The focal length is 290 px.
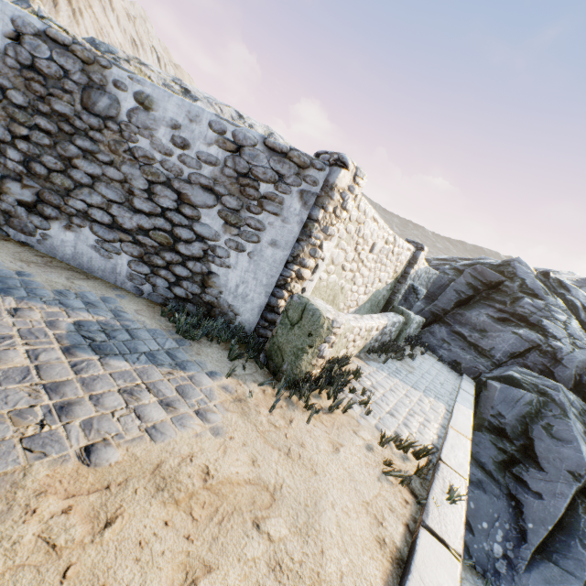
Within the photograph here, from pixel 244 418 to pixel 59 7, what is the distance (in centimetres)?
4328

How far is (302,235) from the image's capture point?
4336mm

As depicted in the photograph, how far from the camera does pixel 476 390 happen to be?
352 inches

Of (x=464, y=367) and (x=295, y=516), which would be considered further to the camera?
(x=464, y=367)

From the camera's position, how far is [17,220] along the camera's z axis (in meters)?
4.43

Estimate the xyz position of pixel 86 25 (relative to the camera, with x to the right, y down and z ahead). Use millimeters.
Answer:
(-21999, -28536, 31219)

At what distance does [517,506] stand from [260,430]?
8173 mm

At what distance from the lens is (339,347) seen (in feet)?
17.5

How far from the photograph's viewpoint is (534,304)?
9.90 metres

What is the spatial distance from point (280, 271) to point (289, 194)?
1135mm

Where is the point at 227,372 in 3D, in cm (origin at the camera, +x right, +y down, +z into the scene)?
(-84, 102, 378)

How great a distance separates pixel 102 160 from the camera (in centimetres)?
422

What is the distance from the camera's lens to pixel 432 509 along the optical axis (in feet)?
9.62

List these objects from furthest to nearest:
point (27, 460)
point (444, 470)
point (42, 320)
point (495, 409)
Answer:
point (495, 409)
point (444, 470)
point (42, 320)
point (27, 460)

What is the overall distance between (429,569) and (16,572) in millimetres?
2675

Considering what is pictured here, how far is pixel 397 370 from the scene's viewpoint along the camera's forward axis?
23.4ft

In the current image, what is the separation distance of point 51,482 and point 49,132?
4617 mm

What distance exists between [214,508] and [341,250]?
4.35 m

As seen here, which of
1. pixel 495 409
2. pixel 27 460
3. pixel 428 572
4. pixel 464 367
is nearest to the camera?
pixel 27 460

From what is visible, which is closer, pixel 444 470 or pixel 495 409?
pixel 444 470

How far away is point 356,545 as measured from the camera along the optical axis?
235 cm

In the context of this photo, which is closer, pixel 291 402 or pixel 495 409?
pixel 291 402

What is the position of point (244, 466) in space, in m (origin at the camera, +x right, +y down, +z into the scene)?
(-0.42, 1.52, 2.56)
